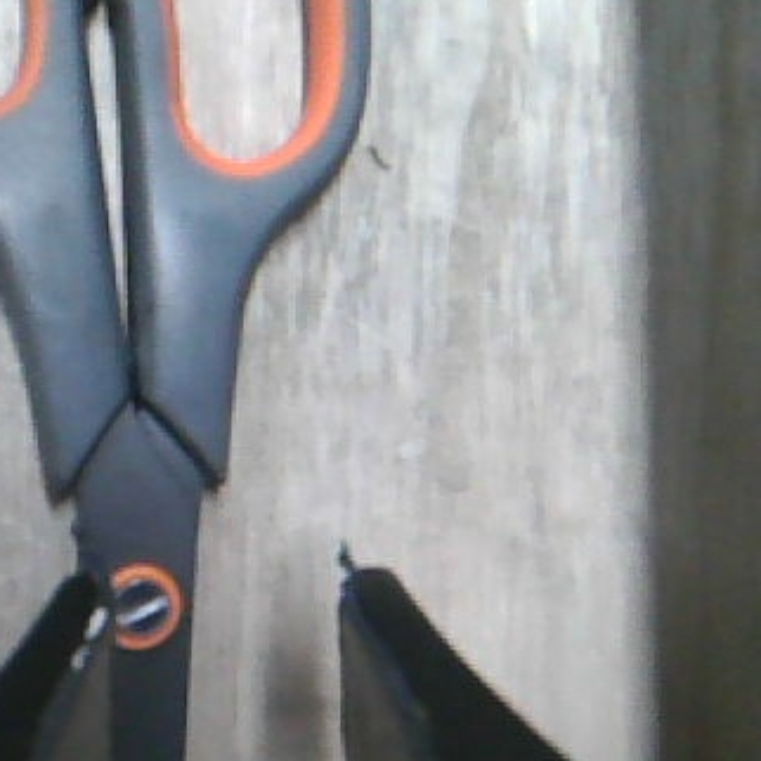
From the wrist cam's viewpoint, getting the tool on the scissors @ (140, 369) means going up.
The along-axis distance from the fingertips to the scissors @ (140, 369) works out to 0.039 meters.
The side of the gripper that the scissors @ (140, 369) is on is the left.
